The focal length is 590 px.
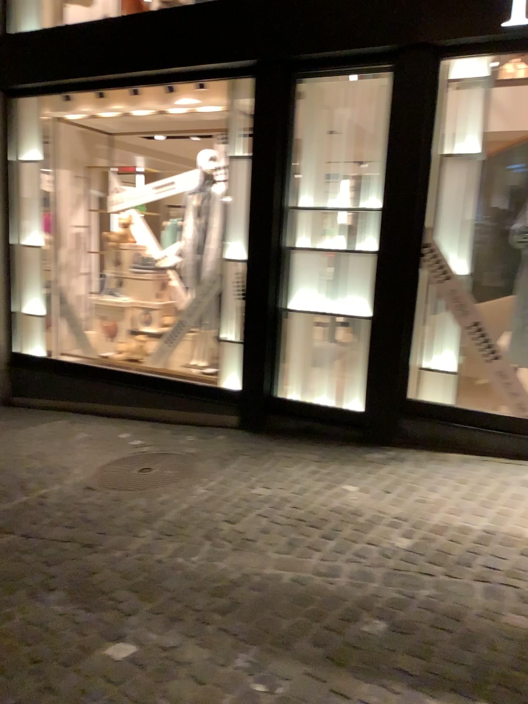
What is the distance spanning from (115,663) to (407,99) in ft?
11.7

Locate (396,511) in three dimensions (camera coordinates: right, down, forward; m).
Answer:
(0.71, 0.89, 3.12)

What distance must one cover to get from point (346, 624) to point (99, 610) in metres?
0.96

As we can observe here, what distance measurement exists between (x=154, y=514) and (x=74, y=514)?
45cm

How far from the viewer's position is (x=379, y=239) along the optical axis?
3990 millimetres

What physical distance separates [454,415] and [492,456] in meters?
0.36

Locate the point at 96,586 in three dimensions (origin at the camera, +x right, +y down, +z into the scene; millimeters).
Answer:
(-705, 1022, 2479)

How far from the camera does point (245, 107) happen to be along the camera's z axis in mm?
4289

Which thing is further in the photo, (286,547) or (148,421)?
(148,421)

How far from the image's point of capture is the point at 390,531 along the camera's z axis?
2922mm

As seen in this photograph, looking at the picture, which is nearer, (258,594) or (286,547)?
(258,594)

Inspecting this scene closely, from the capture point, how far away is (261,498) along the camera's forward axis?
11.1 feet

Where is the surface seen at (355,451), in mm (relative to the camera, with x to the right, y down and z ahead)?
(635, 738, 4051)

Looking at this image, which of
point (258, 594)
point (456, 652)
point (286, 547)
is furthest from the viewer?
point (286, 547)

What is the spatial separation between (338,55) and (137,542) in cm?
324

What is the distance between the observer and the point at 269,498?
11.1 ft

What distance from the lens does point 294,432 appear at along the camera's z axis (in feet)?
14.5

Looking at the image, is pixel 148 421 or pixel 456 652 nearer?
pixel 456 652

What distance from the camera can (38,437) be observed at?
15.3ft

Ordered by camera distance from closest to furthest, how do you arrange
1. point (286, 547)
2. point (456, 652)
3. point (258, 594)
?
1. point (456, 652)
2. point (258, 594)
3. point (286, 547)

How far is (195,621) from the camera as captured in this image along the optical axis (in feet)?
7.25

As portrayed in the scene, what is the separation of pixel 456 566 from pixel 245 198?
2917 millimetres

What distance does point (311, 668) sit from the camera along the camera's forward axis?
195cm
